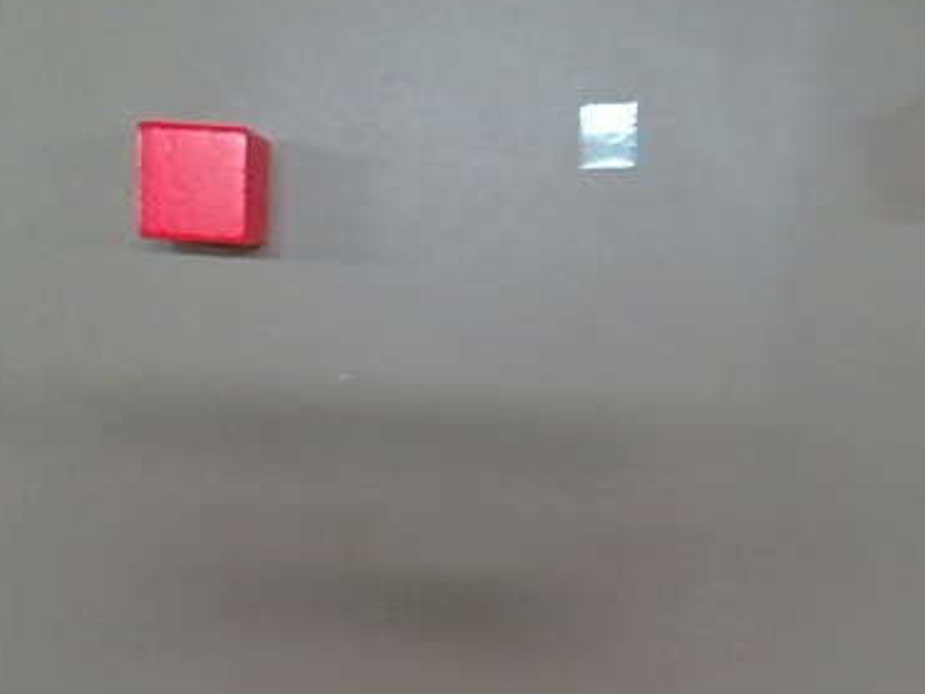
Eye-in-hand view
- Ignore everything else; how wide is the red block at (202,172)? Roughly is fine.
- about 0.06 m
